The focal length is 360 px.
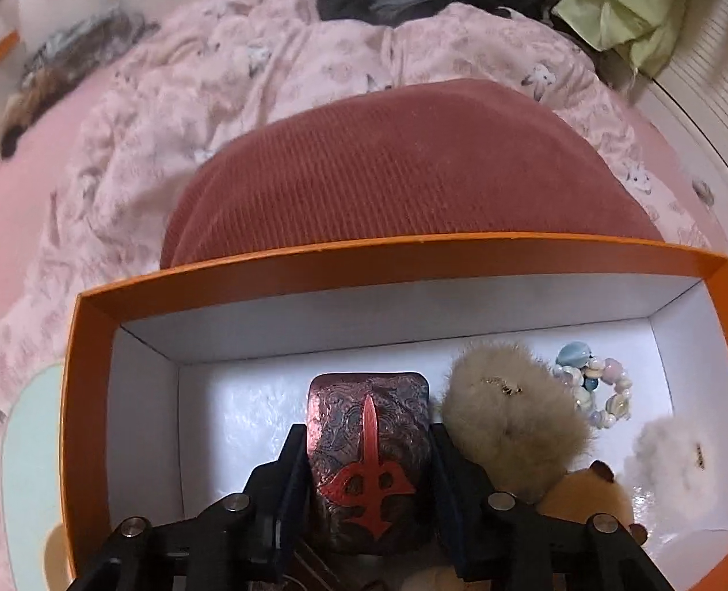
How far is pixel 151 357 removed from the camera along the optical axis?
0.109 m

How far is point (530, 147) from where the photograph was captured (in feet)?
0.590

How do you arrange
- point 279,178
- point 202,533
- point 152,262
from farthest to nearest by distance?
point 152,262 > point 279,178 > point 202,533

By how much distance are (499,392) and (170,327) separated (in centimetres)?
10.5

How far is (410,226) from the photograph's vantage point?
14.4cm

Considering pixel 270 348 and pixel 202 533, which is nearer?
pixel 202 533

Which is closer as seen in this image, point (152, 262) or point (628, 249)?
point (628, 249)

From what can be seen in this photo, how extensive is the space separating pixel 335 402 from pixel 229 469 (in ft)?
0.179

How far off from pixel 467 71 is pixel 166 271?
0.476 metres

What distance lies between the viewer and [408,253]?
0.085 m

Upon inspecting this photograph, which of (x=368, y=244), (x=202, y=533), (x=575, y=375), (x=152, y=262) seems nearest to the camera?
(x=202, y=533)

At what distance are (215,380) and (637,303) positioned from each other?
186mm

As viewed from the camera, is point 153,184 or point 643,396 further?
point 153,184

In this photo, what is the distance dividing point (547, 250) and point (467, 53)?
46.3cm

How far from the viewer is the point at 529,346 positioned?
13.8 cm

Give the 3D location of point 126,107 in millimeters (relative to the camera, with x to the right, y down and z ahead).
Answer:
(-428, -363, 475)

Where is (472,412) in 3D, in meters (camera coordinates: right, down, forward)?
(0.033, 0.035, 0.101)

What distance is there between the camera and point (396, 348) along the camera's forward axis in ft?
0.447

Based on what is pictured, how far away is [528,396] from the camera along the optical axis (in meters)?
0.098

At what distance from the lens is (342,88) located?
38.3 cm

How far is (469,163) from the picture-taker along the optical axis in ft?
0.535

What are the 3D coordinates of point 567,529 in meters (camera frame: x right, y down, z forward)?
(0.047, 0.052, 0.058)

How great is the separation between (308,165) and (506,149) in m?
0.106
